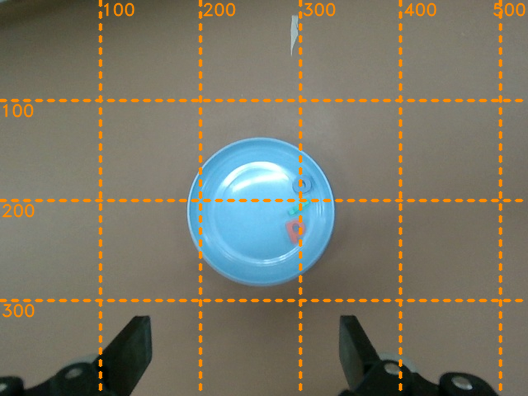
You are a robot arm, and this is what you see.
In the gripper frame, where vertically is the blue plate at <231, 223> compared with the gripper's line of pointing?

up by 0.3 inches

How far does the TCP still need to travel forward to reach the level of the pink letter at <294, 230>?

11.2 inches

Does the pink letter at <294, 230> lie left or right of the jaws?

right

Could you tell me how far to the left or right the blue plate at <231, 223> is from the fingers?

left by 1.6 inches

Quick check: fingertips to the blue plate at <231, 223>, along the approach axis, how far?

11.3 inches

